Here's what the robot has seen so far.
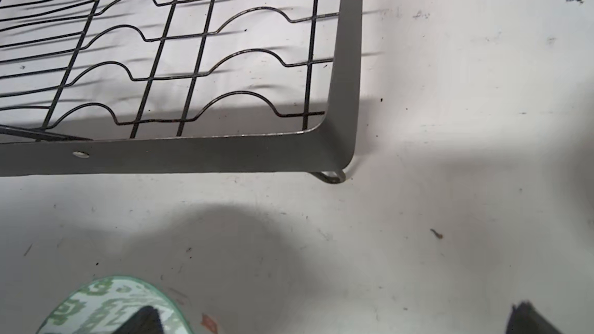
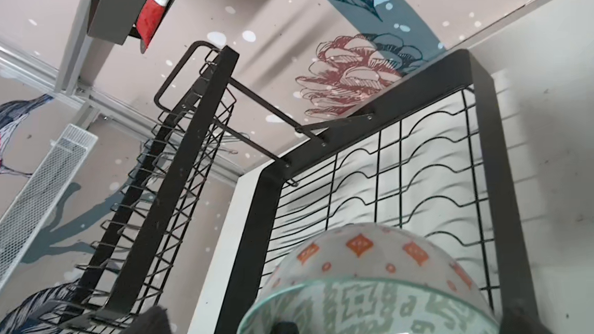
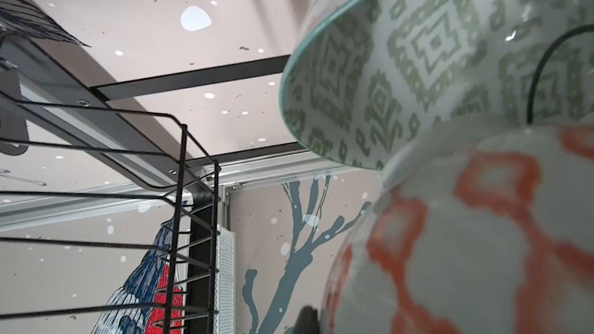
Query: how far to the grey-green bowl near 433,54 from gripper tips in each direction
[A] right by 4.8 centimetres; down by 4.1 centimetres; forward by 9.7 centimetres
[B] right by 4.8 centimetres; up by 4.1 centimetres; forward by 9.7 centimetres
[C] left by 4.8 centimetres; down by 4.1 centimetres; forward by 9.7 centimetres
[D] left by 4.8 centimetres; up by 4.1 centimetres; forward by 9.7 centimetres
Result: [B] right by 4.8 centimetres; up by 4.1 centimetres; forward by 9.7 centimetres
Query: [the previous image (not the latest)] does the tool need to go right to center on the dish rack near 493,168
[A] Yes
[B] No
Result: [A] Yes
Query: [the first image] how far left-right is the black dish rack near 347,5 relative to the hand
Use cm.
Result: Right by 0.9 centimetres.
